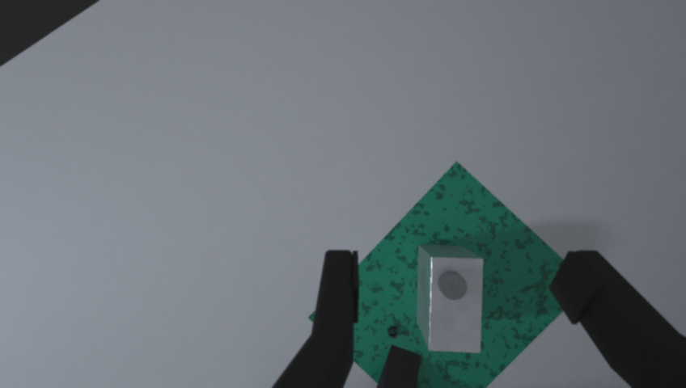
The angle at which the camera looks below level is 87 deg.
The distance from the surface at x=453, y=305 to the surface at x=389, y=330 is 0.113 m.
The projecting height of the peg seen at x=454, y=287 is 0.013 m.
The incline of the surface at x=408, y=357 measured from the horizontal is 36 deg.
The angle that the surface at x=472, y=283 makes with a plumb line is 90 deg.
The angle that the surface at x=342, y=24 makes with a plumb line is 90 deg.
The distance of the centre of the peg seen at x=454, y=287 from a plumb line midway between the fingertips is 0.105 m.
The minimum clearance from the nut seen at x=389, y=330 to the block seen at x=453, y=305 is 0.028 m.
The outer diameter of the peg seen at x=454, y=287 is 0.028 m.
